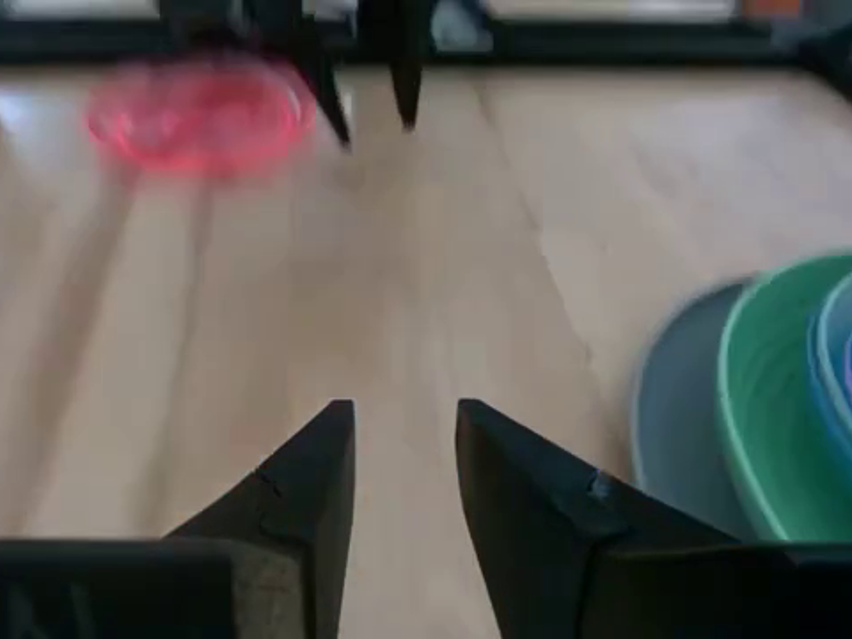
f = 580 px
To push the green plate near <796, 494> off the farther of the photo's left and right edges, which side of it do I poke, right or left?
Answer: right
If a hook dragged the grey plate near <677, 455> horizontally until it lined up with the picture's centre, would it move right or left?
Answer: left
Moving sideways, through which edge could the grey plate near <677, 455> leave the frame only after the longer trip: right or left?
Answer: left
